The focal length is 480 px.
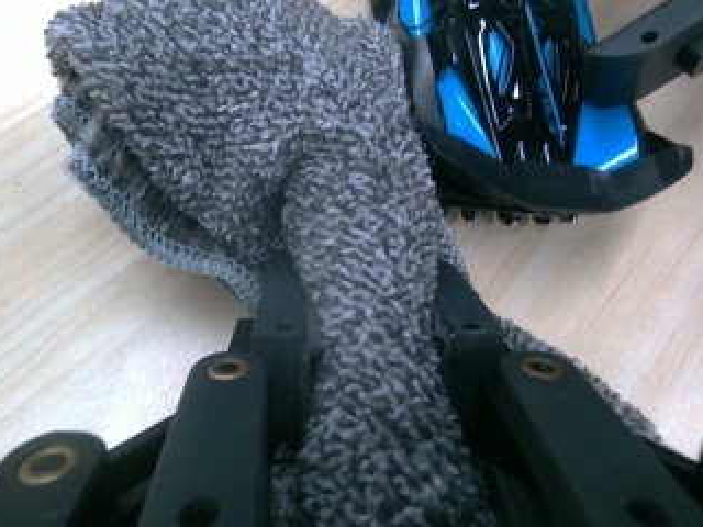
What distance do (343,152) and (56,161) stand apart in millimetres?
94

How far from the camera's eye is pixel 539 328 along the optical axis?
135 millimetres

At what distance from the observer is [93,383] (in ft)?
0.355

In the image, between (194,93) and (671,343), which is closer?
(194,93)

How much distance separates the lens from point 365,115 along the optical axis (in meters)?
0.085

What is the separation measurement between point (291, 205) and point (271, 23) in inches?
1.38

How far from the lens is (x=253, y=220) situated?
84 mm

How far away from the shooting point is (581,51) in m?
0.136

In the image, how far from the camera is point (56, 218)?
12.1 cm

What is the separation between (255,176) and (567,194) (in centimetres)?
7.3

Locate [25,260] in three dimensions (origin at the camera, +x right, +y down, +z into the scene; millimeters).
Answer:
(-84, -1, 115)

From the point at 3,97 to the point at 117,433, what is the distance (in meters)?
0.104

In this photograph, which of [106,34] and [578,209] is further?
[578,209]

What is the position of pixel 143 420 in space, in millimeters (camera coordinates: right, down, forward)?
(-48, 37, 107)

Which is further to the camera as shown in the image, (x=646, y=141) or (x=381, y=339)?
(x=646, y=141)

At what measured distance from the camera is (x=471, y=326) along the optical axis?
0.072m

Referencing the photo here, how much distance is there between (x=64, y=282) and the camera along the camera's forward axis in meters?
0.115

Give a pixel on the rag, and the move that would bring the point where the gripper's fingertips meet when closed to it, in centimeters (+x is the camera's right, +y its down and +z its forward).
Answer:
(286, 165), offset (-1.1, -2.4, -3.3)

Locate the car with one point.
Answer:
[515,99]
